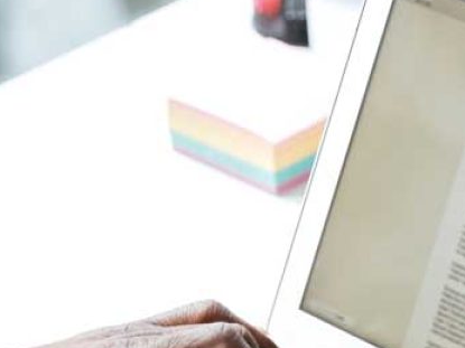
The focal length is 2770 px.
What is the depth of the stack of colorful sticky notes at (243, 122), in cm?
168.5
